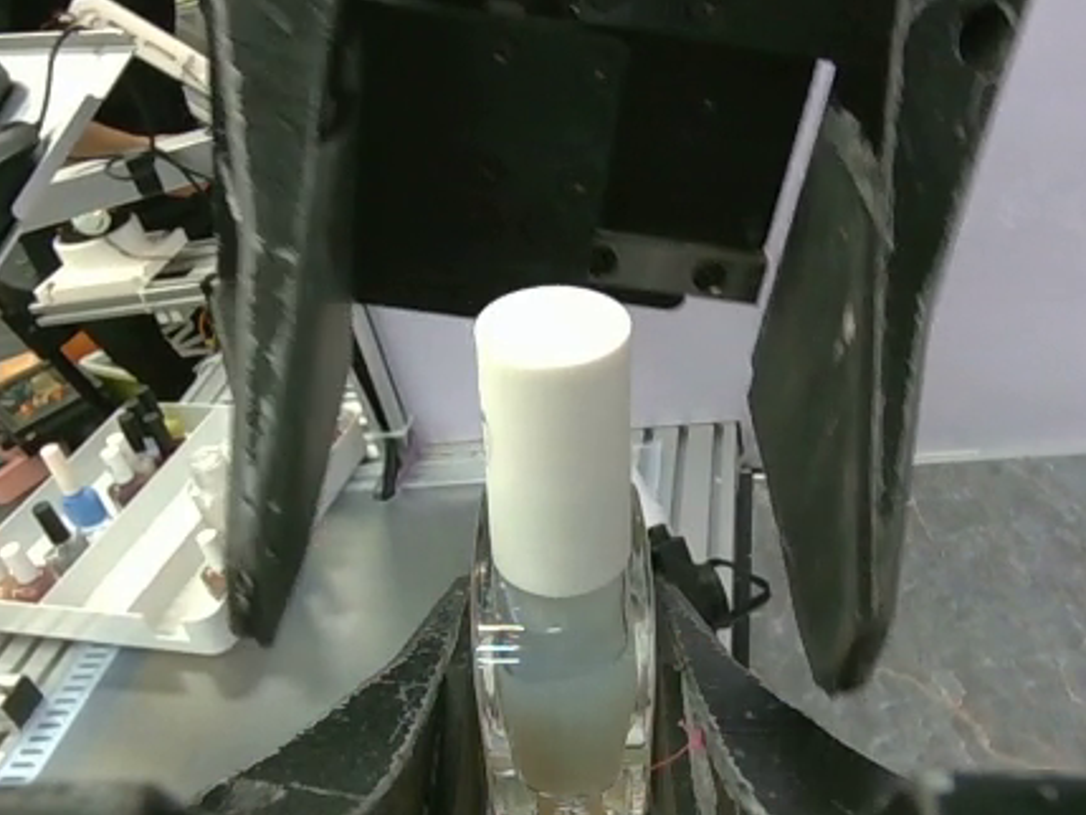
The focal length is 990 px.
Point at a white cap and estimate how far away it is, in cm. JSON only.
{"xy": [553, 345], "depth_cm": 9.4}
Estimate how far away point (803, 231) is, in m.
0.14
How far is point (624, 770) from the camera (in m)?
0.12
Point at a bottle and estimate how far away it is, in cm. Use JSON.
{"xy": [565, 623], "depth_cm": 11.1}
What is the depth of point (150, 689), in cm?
71.3
